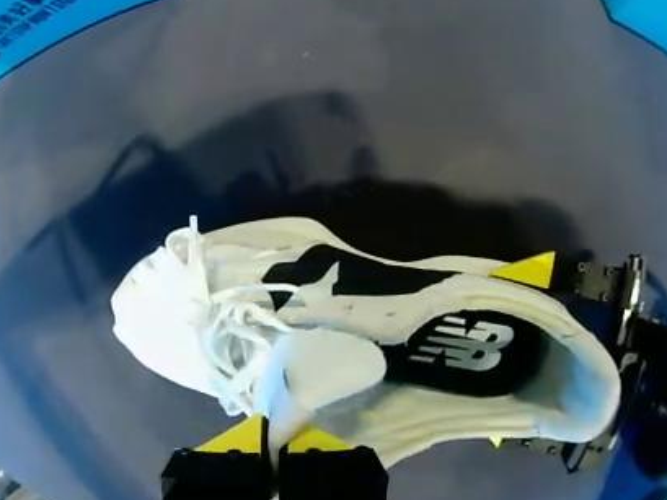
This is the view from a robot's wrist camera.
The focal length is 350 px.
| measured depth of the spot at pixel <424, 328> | 18.8 centimeters |
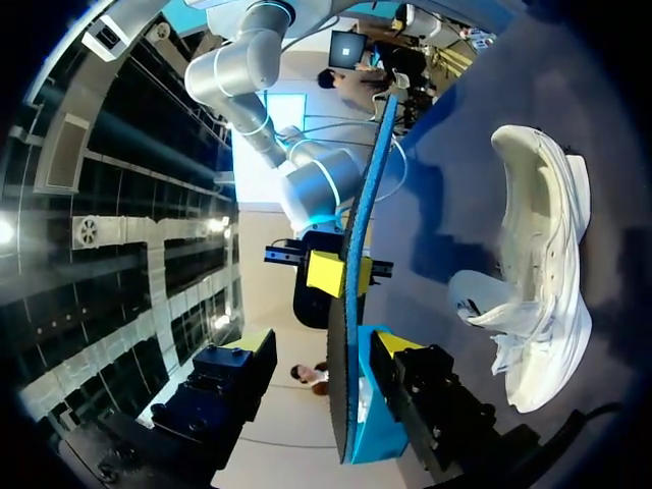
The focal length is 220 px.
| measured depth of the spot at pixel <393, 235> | 71.1 centimeters |
